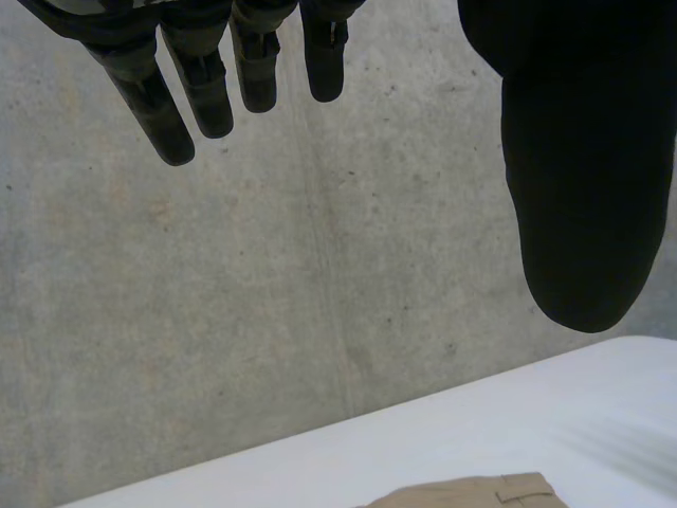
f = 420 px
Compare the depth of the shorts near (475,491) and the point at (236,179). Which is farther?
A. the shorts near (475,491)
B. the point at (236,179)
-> B
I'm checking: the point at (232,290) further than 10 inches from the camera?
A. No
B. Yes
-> B
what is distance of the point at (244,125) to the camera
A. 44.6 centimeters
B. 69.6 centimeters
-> B
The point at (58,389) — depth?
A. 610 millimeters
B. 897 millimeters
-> A
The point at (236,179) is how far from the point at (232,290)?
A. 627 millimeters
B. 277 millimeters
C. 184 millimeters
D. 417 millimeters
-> C
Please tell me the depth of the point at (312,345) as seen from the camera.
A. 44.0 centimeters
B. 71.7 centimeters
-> B
